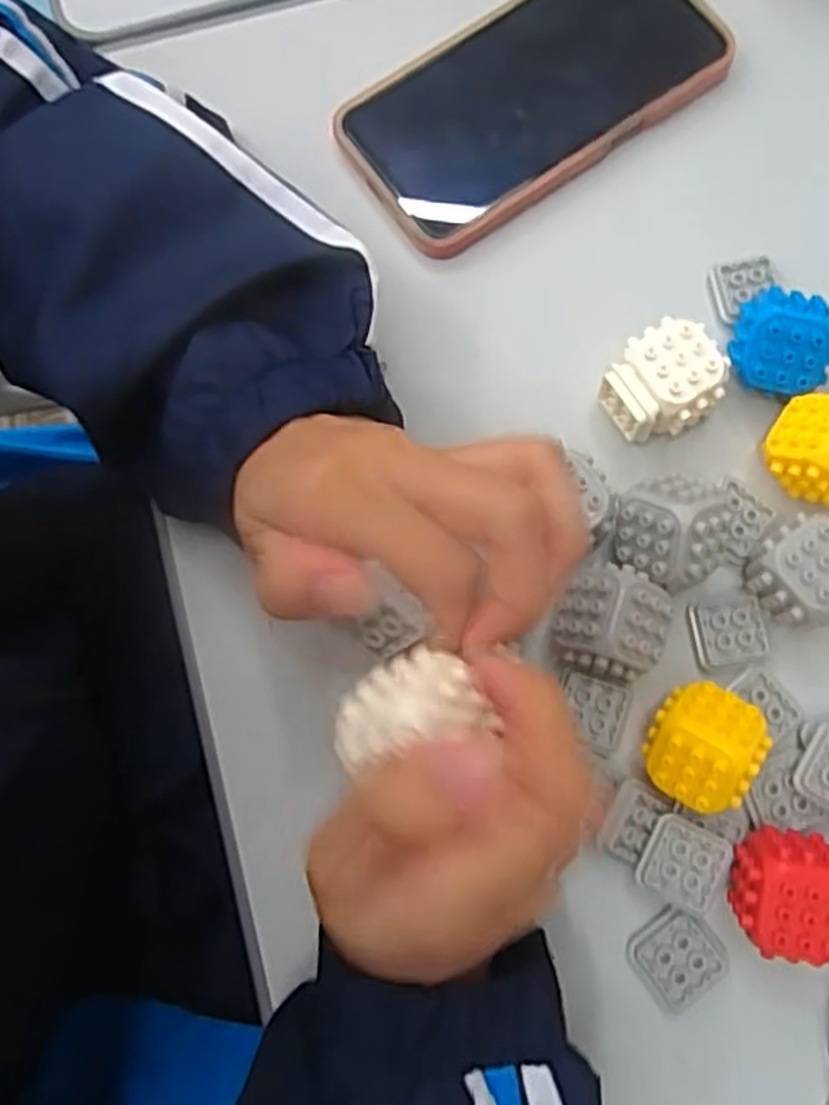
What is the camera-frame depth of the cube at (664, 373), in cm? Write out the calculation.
Edges: (607, 418), (717, 342)
Actual size parallel to the image plane ≈ 5.1 cm
Apparent size = √((717 - 607)² + (418 - 342)²) = 134 px
Focal length ≈ 840 px
Depth = focal length · actual size / apparent size = 840 · 5.1 / 134 = 32.0 cm
